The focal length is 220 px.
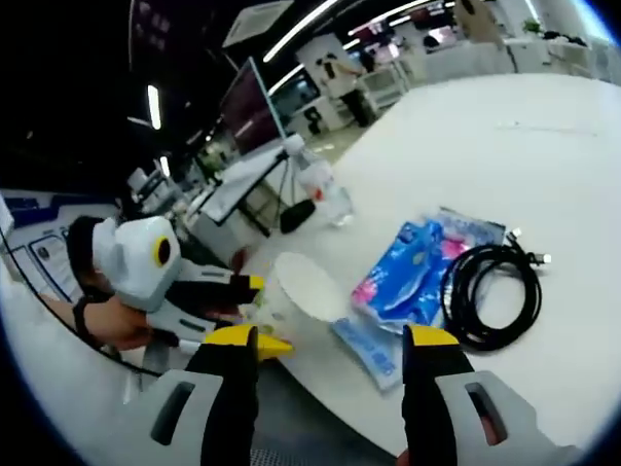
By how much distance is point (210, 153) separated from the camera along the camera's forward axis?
12.467ft

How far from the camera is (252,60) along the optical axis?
0.39 m

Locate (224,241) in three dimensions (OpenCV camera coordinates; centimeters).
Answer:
(-73.5, 7.1, 176.6)

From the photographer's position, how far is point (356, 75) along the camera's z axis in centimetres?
248.9

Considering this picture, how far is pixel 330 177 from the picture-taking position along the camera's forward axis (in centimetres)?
34.1

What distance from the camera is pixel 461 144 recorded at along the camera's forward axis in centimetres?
34.1

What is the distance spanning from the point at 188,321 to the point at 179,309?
0.052 ft

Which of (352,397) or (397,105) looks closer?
(352,397)

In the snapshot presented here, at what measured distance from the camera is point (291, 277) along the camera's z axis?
0.17m

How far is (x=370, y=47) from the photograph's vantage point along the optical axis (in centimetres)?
249.4

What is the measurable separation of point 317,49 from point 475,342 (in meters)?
4.70

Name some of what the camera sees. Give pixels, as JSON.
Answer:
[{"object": "cup", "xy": [300, 287]}]

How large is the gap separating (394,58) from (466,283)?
3.86 meters

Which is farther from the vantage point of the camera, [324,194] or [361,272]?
[324,194]

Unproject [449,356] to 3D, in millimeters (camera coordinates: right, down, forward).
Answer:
(48, 44, 56)

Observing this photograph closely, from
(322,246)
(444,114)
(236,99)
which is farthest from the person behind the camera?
(236,99)

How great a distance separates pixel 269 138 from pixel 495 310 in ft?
1.84

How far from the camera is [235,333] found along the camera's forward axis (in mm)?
94
